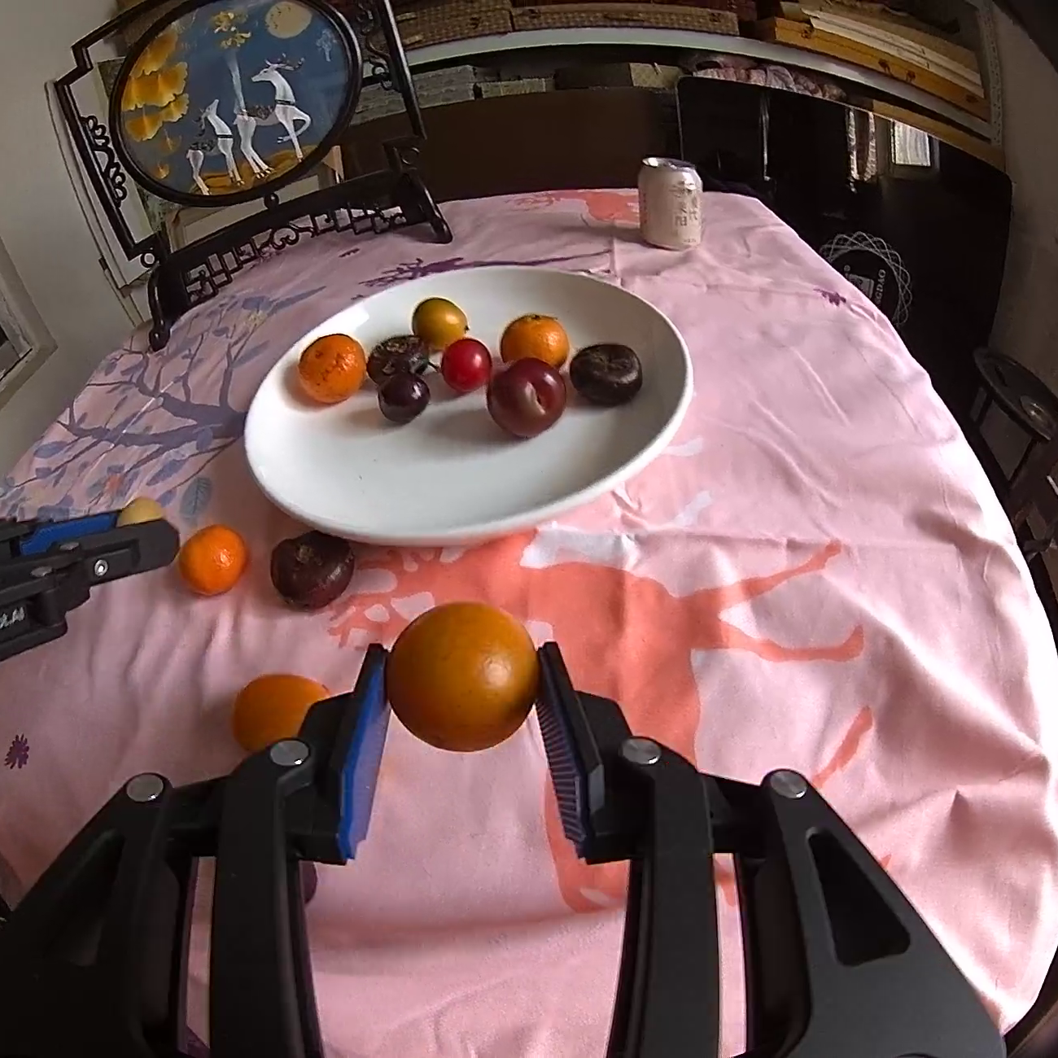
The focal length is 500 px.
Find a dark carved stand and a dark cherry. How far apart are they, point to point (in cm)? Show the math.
Dark carved stand: at (385, 200), depth ≈ 52.0 cm
Dark cherry: at (403, 395), depth ≈ 26.7 cm
Difference in the image plane ≈ 34.3 cm
Depth difference = 52.0 - 26.7 = 25.3 cm
Distance = sqrt(difference in the image plane^2 + depth difference^2) = sqrt(34.3^2 + 25.3^2) = 42.6 cm
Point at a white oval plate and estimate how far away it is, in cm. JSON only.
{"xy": [435, 479], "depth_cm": 25.1}
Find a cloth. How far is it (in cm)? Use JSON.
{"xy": [810, 589], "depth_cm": 17.6}
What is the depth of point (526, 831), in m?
0.148
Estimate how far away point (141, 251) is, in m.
0.465
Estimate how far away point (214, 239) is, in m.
0.491
